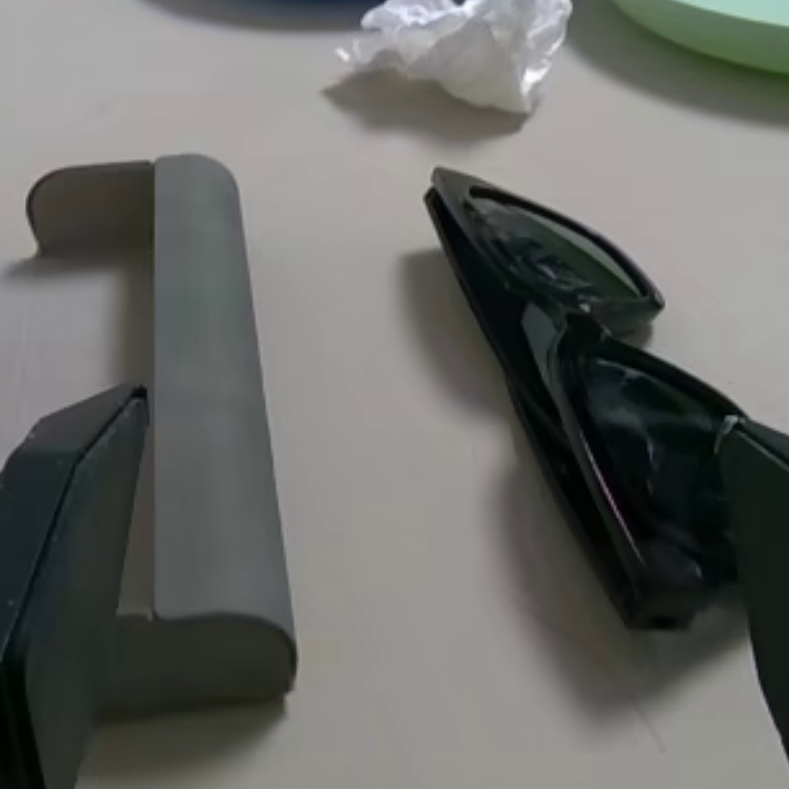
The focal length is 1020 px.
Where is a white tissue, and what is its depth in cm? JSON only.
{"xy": [486, 47], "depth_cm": 33.5}
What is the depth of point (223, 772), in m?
0.17
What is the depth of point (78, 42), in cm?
41.1
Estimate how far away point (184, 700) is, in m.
0.18
